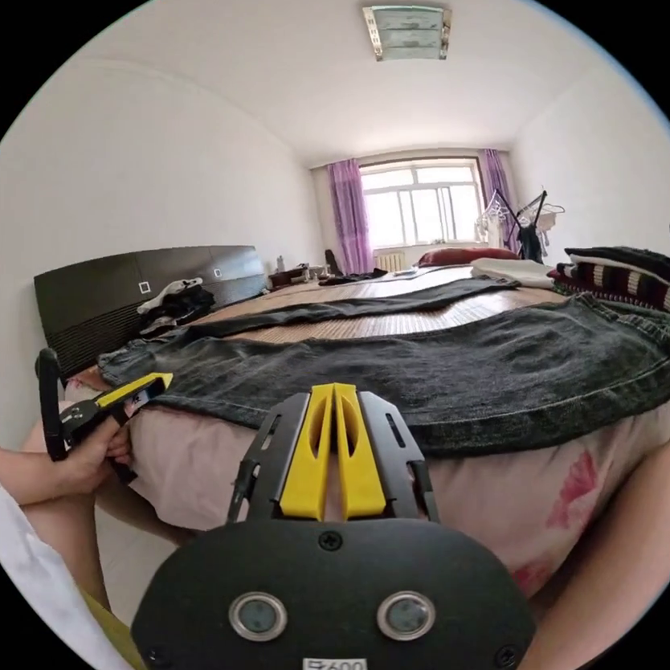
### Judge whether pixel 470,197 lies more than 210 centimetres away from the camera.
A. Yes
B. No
A.

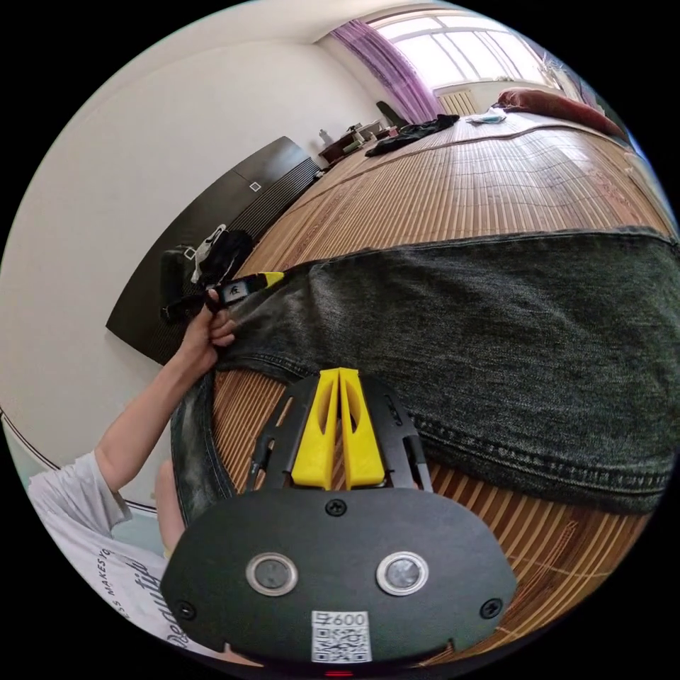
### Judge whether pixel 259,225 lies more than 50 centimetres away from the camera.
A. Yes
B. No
A.

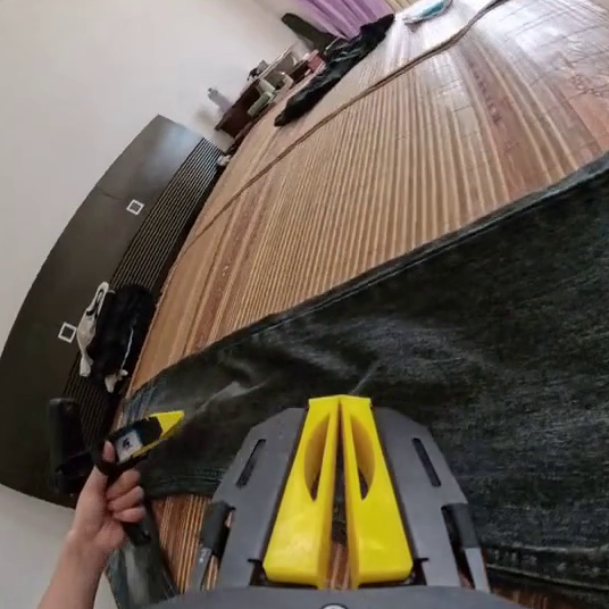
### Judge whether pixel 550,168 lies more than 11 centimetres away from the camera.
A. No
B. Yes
B.

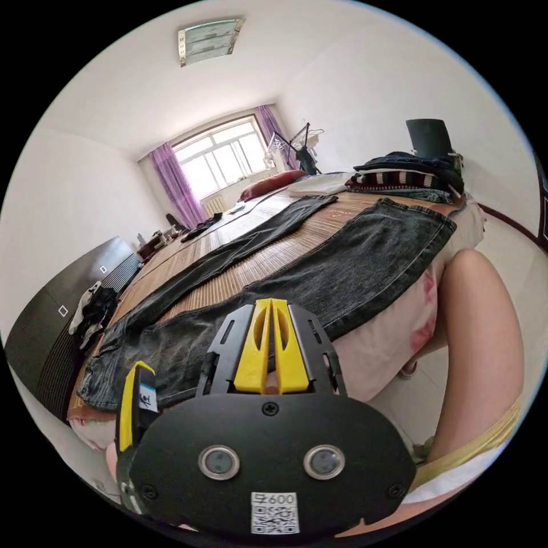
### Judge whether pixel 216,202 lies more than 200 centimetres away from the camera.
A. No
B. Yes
B.

